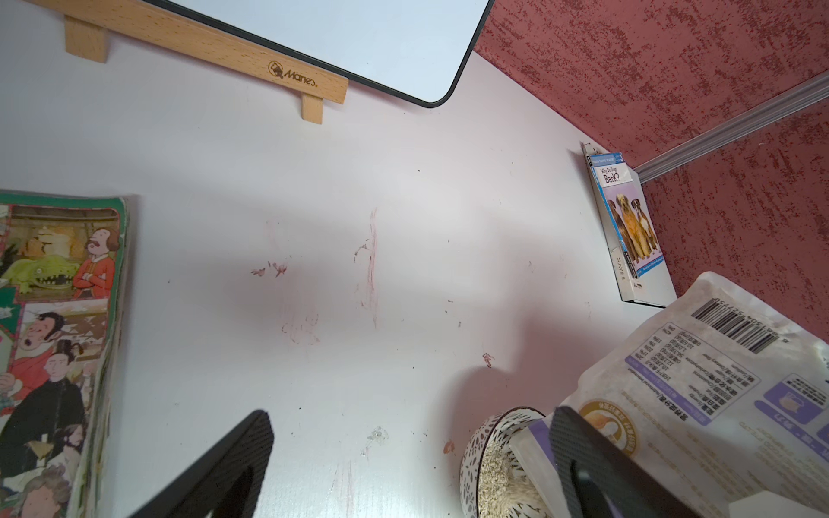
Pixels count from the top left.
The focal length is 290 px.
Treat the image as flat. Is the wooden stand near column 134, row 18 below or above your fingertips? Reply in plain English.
In the image, the wooden stand near column 134, row 18 is above the fingertips.

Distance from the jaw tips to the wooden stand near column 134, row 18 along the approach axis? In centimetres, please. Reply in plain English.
Measured along the approach axis, the fingertips are short of the wooden stand near column 134, row 18 by 16.3 centimetres.

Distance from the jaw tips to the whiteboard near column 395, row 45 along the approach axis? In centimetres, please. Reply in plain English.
Measured along the approach axis, the fingertips are short of the whiteboard near column 395, row 45 by 24.9 centimetres.

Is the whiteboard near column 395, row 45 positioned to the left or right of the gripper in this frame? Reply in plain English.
Measured against the claw, the whiteboard near column 395, row 45 lies left.

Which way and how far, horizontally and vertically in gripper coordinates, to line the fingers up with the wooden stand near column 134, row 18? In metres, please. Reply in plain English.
The sideways and vertical offset from the gripper's axis to the wooden stand near column 134, row 18 is 0.174 metres to the left and 0.131 metres up.

